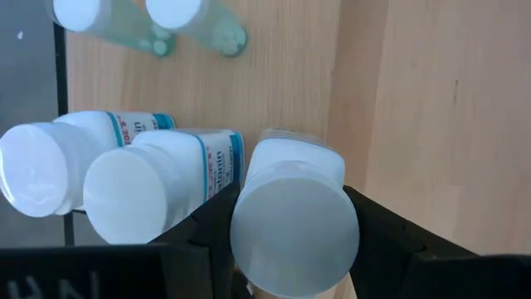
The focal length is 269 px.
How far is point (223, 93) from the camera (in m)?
0.171
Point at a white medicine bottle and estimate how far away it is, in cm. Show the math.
Pixel: (290, 224)
Edges: (238, 198), (359, 239)
Size in pixels = sqrt((359 - 238)^2 + (239 - 198)^2) = 128 px
Real size: about 3.7 cm
Distance = focal length * real size / size in pixels = 269 * 3.7 / 128 = 7.8 cm
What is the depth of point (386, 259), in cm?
6.9
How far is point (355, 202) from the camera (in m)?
0.087
